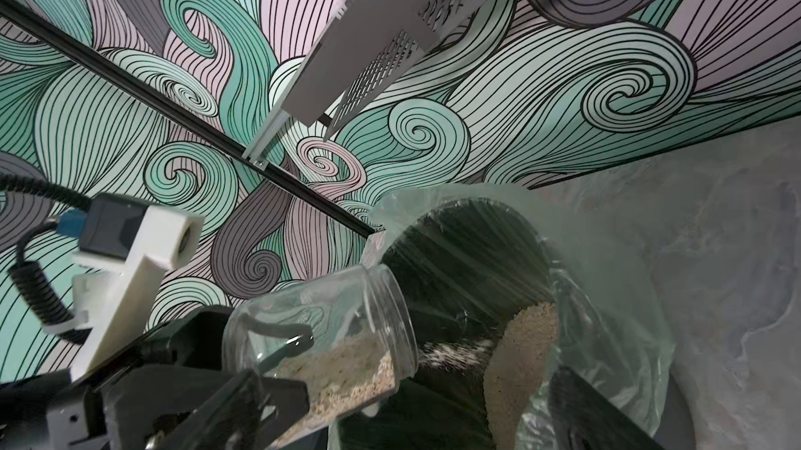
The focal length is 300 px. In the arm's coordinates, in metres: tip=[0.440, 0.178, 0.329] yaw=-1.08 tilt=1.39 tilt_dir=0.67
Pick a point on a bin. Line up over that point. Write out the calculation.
Bin: at (448, 248)
Spot straight below the gripper: (523, 437)
Gap right in the image ≈ -0.048 m
Gap up in the image ≈ 0.160 m
Image right, in the arm's axes = (cos(yaw), sin(yaw)) = (cos(-1.08), sin(-1.08)) = (0.471, -0.882)
Image up, in the arm's axes = (-sin(yaw), cos(yaw)) = (0.882, 0.471)
Move = gap right · image right + gap up · image up = -0.048 · (0.471, -0.882) + 0.160 · (0.882, 0.471) = (0.119, 0.118) m
Goal = tip + move = (0.440, 0.178) + (0.119, 0.118) = (0.559, 0.296) m
Length of the move = √(0.119² + 0.118²) = 0.168 m
Lined up before the move (within 0.02 m)? 0.168 ≥ 0.02, so no
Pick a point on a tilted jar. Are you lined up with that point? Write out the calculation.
Tilted jar: at (327, 318)
Spot straight below the gripper: (523, 437)
Gap right in the image ≈ -0.078 m
Gap up in the image ≈ 0.061 m
Image right, in the arm's axes = (cos(yaw), sin(yaw)) = (cos(-1.08), sin(-1.08)) = (0.471, -0.882)
Image up, in the arm's axes = (-sin(yaw), cos(yaw)) = (0.882, 0.471)
Move = gap right · image right + gap up · image up = -0.078 · (0.471, -0.882) + 0.061 · (0.882, 0.471) = (0.017, 0.098) m
Goal = tip + move = (0.440, 0.178) + (0.017, 0.098) = (0.457, 0.276) m
Length of the move = √(0.017² + 0.098²) = 0.099 m
Lined up (within 0.02 m)? 0.099 ≥ 0.02, so no
